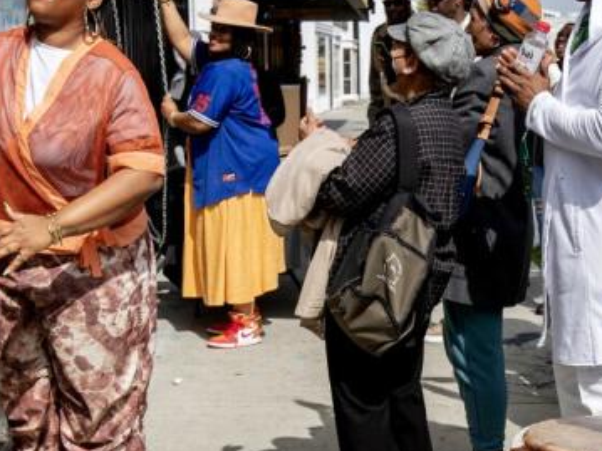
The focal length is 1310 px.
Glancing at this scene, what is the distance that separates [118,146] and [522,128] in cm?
173

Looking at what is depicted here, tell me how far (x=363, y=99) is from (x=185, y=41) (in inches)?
2150

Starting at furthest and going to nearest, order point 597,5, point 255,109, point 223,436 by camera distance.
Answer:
point 255,109, point 223,436, point 597,5

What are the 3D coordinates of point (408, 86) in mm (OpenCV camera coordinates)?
(366, -472, 4471)

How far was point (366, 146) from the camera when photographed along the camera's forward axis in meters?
4.35

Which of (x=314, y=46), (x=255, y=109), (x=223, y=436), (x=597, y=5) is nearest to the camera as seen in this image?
(x=597, y=5)

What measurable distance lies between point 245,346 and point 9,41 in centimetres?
398

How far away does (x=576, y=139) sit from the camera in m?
4.08

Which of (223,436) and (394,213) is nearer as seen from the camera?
(394,213)

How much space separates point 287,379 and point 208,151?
1.67 metres

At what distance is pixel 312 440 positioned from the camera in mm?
6037

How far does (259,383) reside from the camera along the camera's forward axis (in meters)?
7.12

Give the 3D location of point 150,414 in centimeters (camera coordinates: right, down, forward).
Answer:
(-74, 93, 649)

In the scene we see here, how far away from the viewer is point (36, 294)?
4236 millimetres

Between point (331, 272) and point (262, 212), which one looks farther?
point (262, 212)

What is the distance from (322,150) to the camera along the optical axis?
175 inches

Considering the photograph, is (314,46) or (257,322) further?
(314,46)

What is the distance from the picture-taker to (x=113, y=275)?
4.31 metres

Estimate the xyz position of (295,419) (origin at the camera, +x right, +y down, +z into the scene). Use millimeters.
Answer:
(-24, 949, 6376)

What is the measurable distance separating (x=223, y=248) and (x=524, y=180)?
3251 mm

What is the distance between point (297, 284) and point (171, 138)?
1.39 meters

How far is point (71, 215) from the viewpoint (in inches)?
157

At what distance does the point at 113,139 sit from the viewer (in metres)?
4.19
